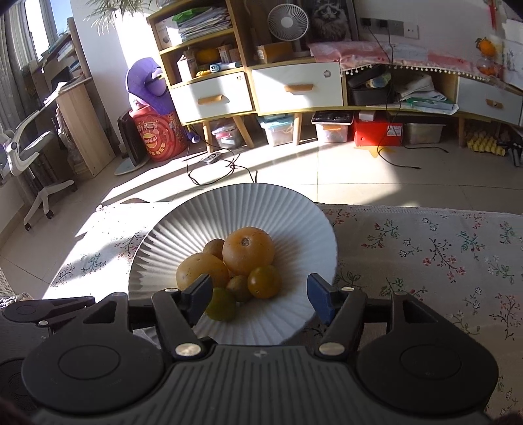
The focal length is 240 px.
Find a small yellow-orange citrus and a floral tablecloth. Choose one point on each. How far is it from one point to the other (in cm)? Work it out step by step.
Small yellow-orange citrus: pixel (264, 281), depth: about 19.7 cm
Floral tablecloth: pixel (425, 248), depth: about 22.0 cm
Gap across the image: about 17.8 cm
Depth gap = 22.0 - 19.7 = 2.3 cm
Distance = sqrt(gap across the image^2 + depth gap^2) = sqrt(17.8^2 + 2.3^2) = 17.9 cm
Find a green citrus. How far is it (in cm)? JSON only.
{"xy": [221, 306], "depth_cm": 18.7}
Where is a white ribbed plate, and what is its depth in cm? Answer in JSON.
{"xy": [304, 222], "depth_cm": 24.3}
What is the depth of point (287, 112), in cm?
97.0
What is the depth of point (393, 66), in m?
0.704
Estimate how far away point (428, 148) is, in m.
0.898
